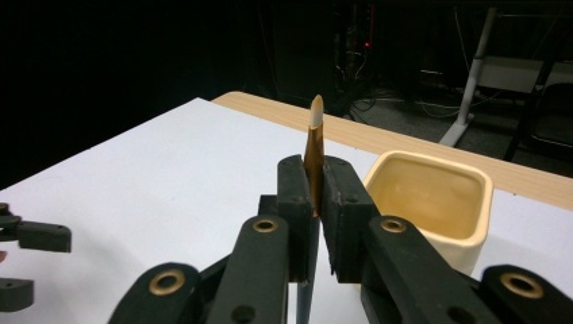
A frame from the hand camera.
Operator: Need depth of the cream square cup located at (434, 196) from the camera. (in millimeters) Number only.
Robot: 246
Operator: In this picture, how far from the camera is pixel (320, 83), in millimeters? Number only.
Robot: 1702
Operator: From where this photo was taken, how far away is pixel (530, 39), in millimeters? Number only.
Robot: 1313
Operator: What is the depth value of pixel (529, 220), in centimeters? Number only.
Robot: 30.3
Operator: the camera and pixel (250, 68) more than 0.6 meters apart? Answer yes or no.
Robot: yes
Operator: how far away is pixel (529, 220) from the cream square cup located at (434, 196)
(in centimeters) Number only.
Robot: 14.4
